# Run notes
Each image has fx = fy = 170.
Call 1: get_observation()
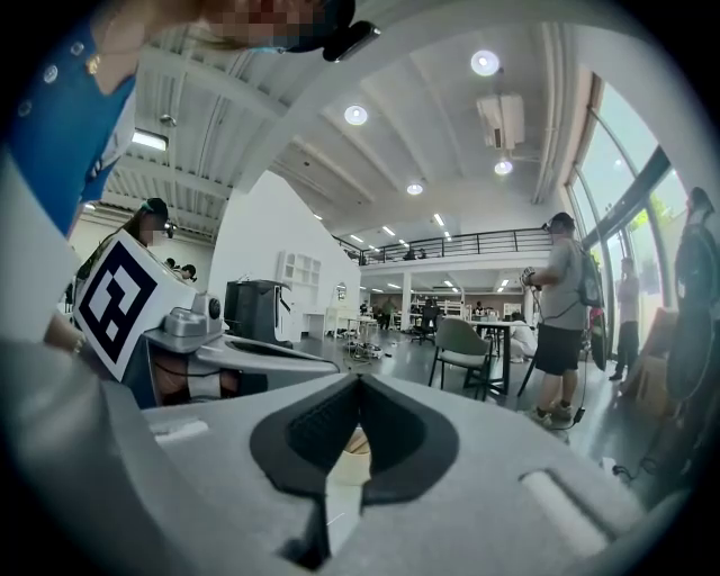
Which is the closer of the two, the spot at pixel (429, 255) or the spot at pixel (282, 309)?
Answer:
the spot at pixel (282, 309)
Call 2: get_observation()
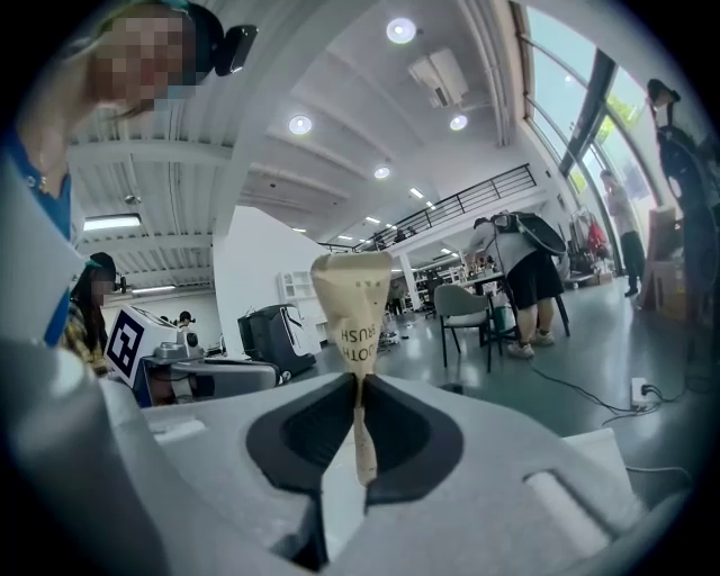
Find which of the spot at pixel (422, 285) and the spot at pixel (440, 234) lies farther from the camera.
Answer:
the spot at pixel (422, 285)
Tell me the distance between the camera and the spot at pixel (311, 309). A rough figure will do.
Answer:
3.9 m
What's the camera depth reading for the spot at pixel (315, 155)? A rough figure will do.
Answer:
5.1 m
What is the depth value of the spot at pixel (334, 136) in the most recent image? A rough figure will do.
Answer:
4.5 m
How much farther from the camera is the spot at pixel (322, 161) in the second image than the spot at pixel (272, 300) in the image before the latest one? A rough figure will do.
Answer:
3.3 m
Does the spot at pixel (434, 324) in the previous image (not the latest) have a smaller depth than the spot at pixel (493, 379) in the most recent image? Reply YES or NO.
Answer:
NO
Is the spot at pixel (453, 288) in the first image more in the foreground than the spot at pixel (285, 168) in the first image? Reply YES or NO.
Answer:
NO
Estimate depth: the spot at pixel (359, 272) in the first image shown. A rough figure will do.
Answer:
5.8 m
